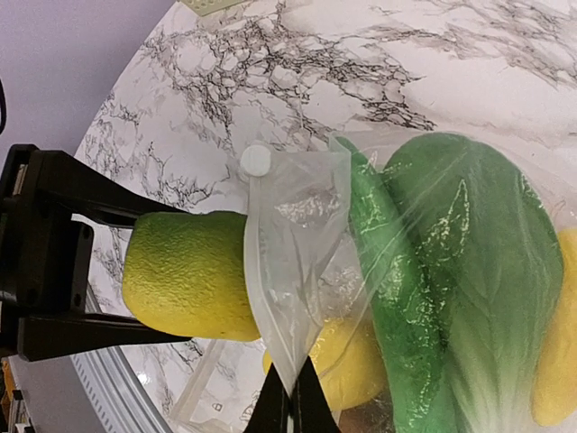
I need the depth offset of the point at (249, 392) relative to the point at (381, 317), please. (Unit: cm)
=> 10.0
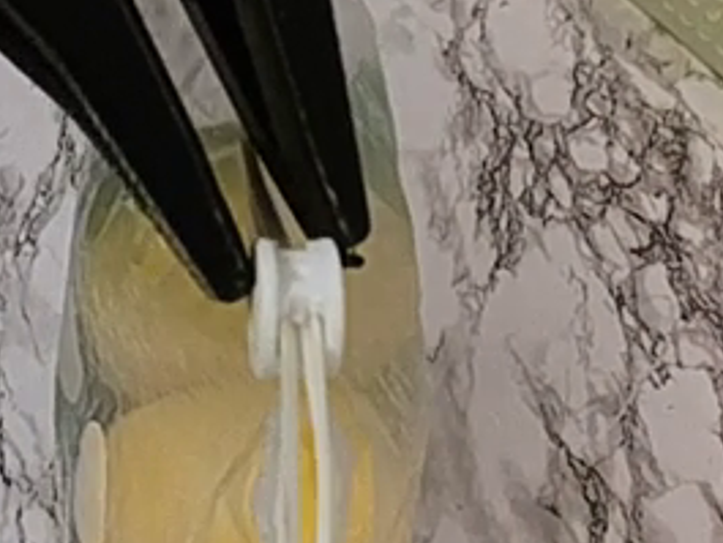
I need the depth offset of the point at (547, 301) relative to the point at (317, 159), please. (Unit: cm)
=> 32.5
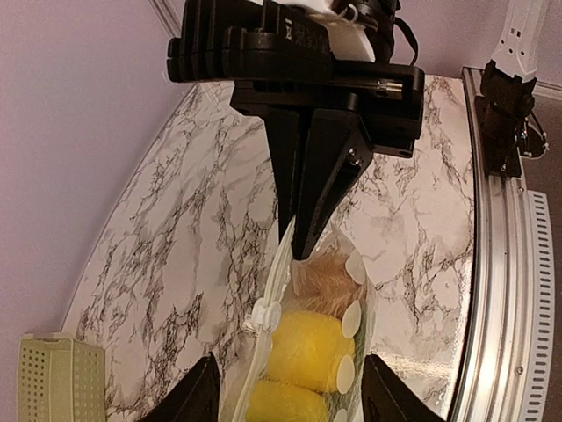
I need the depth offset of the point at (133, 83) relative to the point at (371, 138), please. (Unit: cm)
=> 45.3
